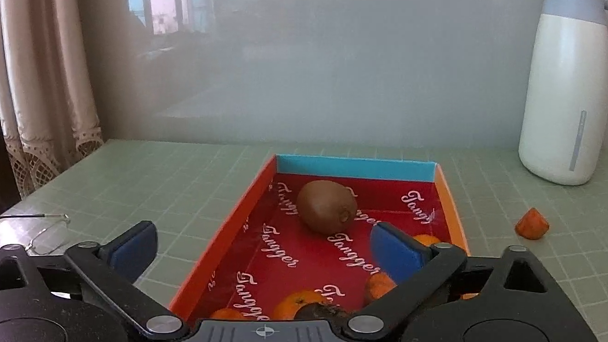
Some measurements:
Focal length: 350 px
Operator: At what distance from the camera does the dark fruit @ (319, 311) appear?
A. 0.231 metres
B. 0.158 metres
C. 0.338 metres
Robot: B
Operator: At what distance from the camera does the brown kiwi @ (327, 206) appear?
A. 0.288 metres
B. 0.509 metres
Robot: A
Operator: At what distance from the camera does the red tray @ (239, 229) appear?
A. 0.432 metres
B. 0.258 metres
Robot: B
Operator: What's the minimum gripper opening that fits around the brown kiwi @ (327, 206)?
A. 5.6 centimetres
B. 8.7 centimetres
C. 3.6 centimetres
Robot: A
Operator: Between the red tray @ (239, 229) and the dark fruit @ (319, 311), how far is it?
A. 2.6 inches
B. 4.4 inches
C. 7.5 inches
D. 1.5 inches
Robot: B
